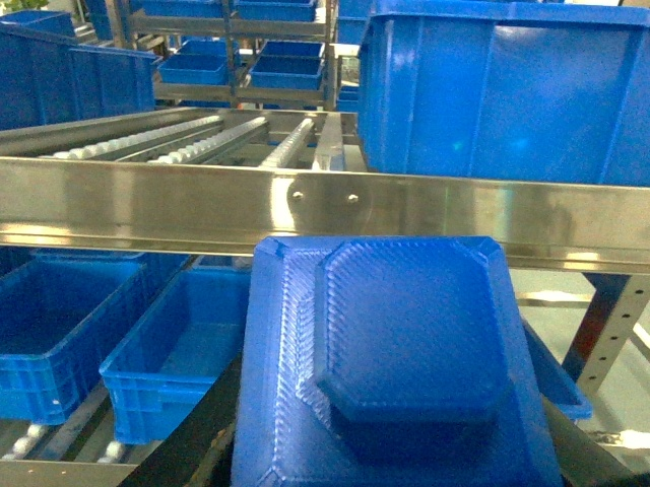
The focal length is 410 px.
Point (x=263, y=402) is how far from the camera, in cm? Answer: Close to 6.1 centimetres.
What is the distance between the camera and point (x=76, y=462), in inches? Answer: Roughly 28.6 inches from the viewpoint.
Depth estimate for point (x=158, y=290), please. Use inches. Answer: Somewhere near 46.6 inches.
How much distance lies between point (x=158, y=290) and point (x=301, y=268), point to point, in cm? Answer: Around 122.8 centimetres.
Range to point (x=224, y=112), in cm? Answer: Maybe 126.8 centimetres.
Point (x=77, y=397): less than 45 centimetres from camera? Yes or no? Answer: no
